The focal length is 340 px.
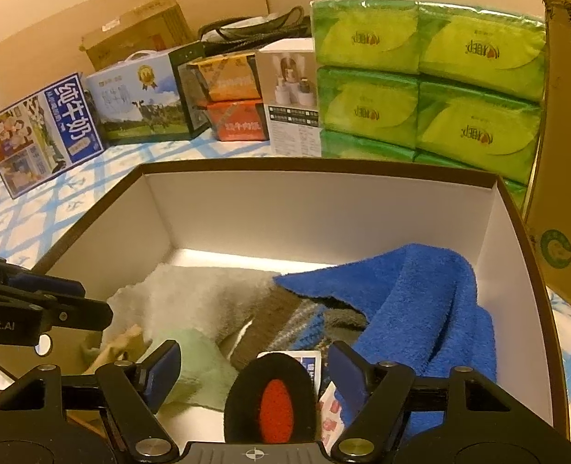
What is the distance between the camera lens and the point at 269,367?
0.215 metres

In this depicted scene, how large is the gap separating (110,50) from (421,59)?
1178mm

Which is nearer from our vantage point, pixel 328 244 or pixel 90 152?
pixel 328 244

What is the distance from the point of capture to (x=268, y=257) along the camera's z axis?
0.337 m

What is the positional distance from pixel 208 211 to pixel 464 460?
0.306 m

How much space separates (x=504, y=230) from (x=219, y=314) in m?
0.224

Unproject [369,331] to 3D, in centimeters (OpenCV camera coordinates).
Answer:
(5.2, 5.9, 19.8)

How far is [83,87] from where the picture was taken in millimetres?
642

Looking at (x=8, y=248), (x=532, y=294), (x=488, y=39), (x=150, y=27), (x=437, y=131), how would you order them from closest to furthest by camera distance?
1. (x=532, y=294)
2. (x=488, y=39)
3. (x=437, y=131)
4. (x=8, y=248)
5. (x=150, y=27)

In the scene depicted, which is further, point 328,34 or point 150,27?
point 150,27

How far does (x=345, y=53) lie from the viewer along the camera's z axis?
1.112ft

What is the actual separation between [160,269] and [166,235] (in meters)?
0.050

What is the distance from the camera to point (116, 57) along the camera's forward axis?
1049 millimetres

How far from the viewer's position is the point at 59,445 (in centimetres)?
4.4

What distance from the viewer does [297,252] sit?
32.3 centimetres

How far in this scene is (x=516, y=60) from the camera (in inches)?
8.73

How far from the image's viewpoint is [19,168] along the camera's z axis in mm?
618

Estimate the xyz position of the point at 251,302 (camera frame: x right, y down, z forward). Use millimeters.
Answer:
(-28, 58, 280)

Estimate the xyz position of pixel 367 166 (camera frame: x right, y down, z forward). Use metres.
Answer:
(0.064, -0.051, 0.258)

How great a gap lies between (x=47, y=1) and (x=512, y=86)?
1.610 meters

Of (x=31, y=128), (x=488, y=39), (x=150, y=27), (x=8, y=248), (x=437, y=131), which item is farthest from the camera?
(x=150, y=27)

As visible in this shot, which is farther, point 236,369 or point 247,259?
point 247,259

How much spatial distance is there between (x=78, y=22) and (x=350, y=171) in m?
1.430
